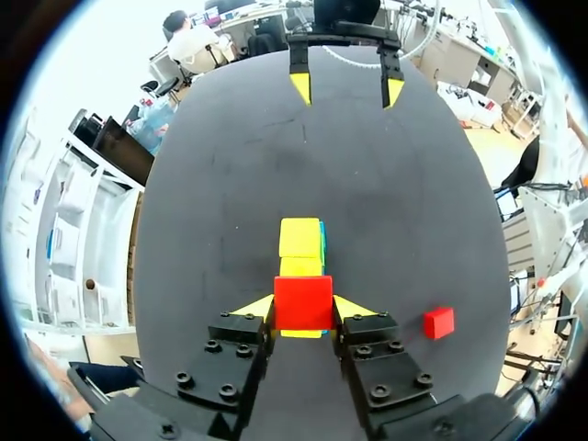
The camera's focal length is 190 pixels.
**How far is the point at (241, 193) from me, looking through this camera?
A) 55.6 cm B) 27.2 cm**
B)

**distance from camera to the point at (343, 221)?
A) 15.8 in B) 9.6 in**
B)

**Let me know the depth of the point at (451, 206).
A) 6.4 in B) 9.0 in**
B)

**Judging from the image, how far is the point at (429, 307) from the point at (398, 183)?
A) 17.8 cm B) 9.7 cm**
A)

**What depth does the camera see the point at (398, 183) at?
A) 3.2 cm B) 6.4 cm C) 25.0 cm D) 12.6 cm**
C)

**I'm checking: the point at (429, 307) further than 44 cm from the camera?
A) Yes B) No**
B)

